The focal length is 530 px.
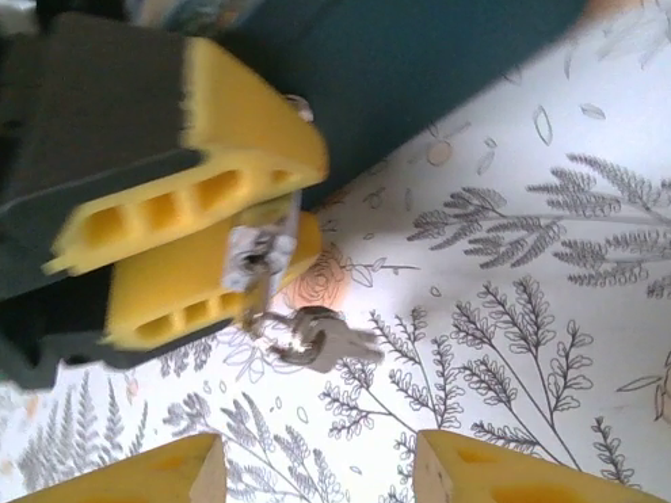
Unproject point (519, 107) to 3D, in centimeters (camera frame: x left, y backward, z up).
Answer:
(-5.7, -16.6, 4.5)

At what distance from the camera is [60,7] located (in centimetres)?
15.1

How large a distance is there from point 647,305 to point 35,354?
15.0 cm

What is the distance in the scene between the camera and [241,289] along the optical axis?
0.138 metres

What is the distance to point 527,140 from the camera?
161mm

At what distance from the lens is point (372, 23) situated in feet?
0.445

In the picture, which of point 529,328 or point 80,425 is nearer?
point 529,328

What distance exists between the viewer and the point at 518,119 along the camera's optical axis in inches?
6.51

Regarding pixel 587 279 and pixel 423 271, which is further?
pixel 423 271

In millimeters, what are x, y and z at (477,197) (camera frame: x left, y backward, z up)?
(-44, -166, 17)

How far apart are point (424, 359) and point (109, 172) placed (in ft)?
0.345

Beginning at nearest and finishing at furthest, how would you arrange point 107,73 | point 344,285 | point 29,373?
point 107,73 → point 29,373 → point 344,285

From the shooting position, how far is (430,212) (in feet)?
0.577

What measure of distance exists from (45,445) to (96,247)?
262 millimetres

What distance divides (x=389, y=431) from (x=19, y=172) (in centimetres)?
12.1

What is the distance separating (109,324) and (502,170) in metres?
0.121

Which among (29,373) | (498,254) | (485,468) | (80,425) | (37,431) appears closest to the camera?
(485,468)

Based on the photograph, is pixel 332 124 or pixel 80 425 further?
pixel 80 425

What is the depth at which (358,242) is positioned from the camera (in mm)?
193

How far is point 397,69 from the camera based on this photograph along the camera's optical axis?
0.150m

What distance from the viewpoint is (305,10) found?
0.129 meters

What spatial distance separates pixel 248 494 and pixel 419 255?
4.15 inches

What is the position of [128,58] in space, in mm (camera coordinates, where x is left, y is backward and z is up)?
(45, -113, 42)
